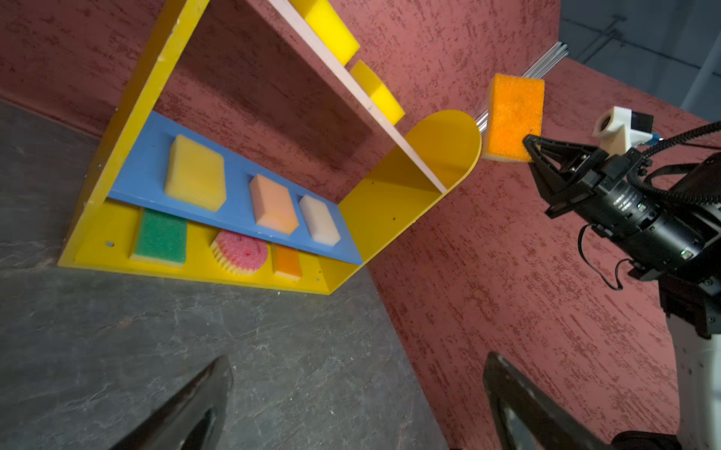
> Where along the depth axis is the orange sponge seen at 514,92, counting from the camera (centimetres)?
34.8
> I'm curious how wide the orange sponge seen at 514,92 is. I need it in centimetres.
7.0
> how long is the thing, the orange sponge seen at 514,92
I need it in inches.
4.4
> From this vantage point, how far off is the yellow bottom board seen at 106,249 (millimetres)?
365
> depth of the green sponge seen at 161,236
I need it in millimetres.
417
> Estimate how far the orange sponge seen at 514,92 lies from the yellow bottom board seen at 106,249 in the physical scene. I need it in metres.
0.613
